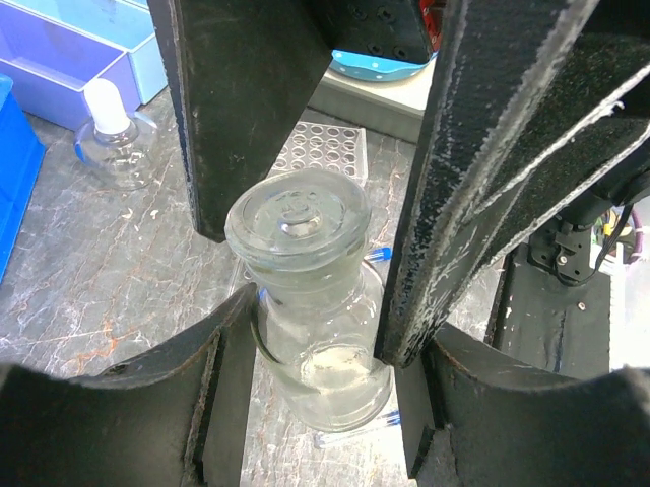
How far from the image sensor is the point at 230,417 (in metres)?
0.103

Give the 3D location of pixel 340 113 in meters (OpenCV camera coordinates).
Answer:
(0.013, -0.167, 0.502)

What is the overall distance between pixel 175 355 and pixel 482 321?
375mm

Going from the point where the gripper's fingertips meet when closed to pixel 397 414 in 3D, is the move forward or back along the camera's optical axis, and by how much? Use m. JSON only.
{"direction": "forward", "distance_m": 0.191}

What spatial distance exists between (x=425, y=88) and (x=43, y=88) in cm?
42.9

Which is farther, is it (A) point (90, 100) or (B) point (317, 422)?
(A) point (90, 100)

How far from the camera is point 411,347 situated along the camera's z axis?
0.089 meters

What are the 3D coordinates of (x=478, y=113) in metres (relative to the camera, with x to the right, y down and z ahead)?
(0.021, -0.019, 0.056)

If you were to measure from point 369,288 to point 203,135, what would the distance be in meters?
0.066

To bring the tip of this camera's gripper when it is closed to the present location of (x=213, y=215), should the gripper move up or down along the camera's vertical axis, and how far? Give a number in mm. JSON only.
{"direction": "up", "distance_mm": 28}

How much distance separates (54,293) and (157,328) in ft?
0.312

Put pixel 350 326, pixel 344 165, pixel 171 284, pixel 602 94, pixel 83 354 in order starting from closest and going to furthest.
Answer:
pixel 602 94 < pixel 350 326 < pixel 83 354 < pixel 171 284 < pixel 344 165

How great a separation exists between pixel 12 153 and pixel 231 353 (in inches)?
14.99

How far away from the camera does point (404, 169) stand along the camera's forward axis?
19.38 inches

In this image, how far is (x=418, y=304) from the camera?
0.252 feet

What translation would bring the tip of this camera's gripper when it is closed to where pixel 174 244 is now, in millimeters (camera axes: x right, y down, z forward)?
(-151, -19, 237)

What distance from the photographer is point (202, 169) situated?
0.373ft

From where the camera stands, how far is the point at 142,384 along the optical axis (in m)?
0.062

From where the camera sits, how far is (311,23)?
12.6cm

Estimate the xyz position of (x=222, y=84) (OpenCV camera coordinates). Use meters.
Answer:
(-0.029, -0.044, 0.108)

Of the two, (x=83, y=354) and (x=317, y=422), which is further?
(x=83, y=354)

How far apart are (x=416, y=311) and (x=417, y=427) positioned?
0.045 m

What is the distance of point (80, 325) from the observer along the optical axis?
0.333 metres

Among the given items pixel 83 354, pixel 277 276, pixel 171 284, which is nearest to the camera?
pixel 277 276

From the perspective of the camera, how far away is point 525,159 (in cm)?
7.2

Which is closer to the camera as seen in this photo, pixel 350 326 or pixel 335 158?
pixel 350 326

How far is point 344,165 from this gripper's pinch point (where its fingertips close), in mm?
305
